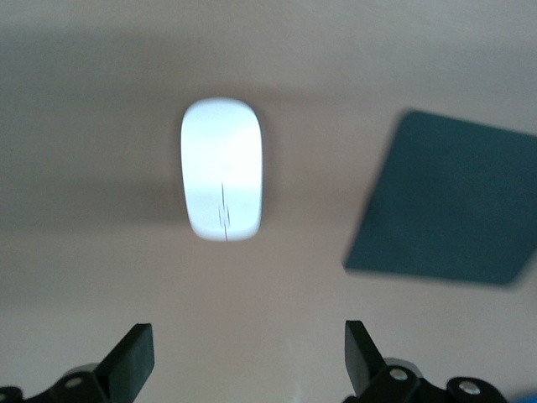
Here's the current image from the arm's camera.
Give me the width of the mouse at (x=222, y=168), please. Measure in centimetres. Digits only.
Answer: 6.1
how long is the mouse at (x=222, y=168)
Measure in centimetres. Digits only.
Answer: 11.8
